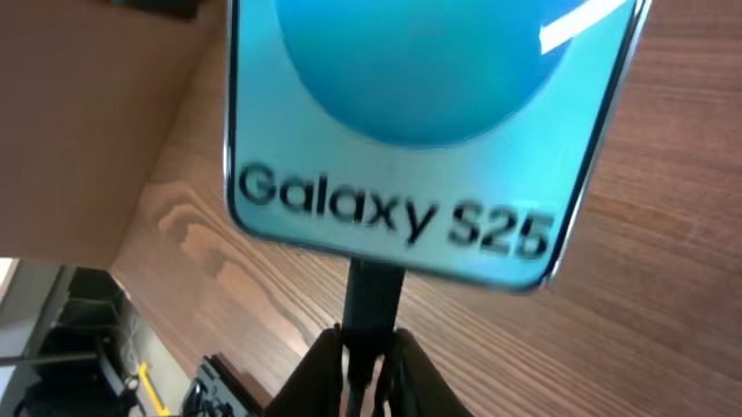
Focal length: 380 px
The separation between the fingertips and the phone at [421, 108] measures 6.1 centimeters.
